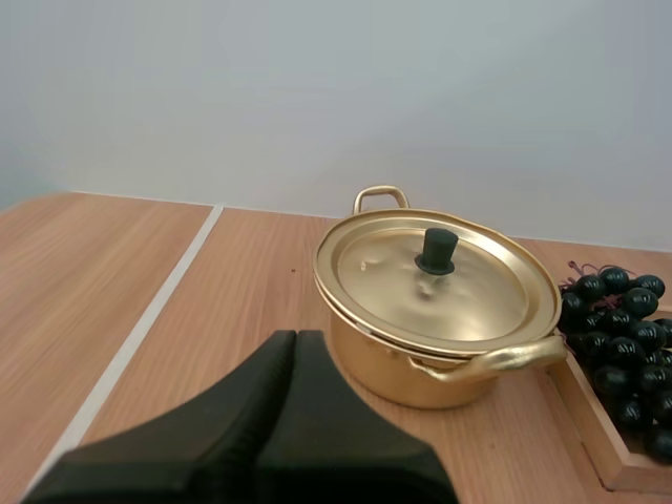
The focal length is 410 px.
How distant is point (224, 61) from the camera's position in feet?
1.335

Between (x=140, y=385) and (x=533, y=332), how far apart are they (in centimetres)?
25.2

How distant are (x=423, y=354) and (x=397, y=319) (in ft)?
0.098

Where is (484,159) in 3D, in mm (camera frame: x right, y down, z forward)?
(156, -102, 450)

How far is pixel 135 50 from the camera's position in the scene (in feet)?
1.328

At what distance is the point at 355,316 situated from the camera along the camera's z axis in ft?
0.783

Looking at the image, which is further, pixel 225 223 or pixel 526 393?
pixel 225 223

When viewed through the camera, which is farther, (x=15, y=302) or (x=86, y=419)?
(x=15, y=302)

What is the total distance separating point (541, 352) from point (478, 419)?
0.095 meters

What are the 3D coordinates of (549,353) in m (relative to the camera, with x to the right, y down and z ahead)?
(0.103, 0.051, 0.203)

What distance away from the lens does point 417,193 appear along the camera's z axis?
476 mm

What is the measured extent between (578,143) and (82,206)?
558 millimetres

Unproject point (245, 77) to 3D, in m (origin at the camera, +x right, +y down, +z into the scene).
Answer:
(-0.100, -0.177, 0.414)

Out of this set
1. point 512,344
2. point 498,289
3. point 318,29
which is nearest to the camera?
point 512,344

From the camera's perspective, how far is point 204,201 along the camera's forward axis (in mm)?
494

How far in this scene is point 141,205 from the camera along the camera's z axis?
0.482 m

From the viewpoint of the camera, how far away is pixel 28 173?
19.04 inches

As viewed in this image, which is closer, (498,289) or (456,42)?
(498,289)

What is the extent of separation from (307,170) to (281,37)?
13.8 cm

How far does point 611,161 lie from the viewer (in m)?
0.444

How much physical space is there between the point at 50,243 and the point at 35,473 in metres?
0.254

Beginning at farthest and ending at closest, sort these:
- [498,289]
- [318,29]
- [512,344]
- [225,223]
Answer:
[225,223] → [318,29] → [498,289] → [512,344]

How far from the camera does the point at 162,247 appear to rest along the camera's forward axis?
410 mm
